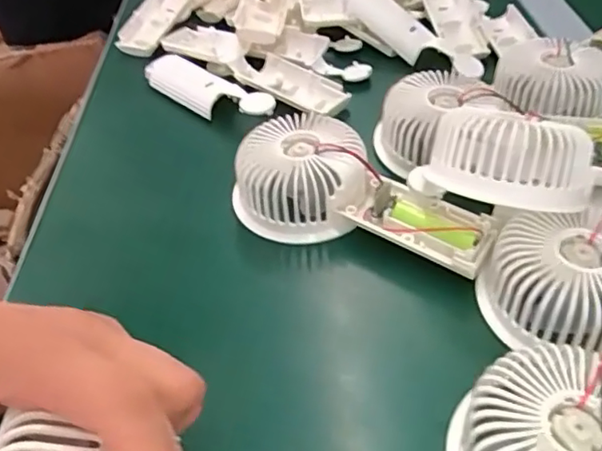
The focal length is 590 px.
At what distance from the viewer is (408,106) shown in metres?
0.39

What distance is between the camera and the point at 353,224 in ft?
1.14

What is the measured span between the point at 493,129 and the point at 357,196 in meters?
0.09

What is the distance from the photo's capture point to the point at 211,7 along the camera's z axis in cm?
56.3

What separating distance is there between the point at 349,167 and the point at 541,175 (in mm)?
110

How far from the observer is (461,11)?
50.7cm

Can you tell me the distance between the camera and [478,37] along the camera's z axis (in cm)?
48.0

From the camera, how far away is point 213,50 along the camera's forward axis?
1.553 feet

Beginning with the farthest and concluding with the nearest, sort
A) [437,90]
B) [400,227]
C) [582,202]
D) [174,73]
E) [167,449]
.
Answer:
[174,73] → [437,90] → [400,227] → [582,202] → [167,449]

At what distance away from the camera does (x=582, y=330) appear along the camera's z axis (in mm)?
271

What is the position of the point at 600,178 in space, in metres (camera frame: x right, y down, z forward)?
(0.169, -0.027, 0.324)

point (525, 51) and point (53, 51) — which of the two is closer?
point (525, 51)

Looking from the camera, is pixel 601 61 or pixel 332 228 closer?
pixel 332 228

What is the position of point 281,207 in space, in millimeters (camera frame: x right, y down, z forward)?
(-11, -11, 350)

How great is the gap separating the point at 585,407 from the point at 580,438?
0.043ft

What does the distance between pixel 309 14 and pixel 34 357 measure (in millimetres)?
411

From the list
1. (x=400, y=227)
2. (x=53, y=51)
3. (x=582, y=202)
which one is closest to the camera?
(x=582, y=202)

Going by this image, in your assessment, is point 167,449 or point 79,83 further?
point 79,83

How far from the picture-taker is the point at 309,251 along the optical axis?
1.158ft

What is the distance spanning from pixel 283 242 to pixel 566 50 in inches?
9.95

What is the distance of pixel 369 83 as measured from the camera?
0.47 meters

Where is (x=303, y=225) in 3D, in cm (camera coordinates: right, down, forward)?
(0.2, 0.0, 35.0)

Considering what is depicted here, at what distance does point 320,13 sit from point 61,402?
0.42m
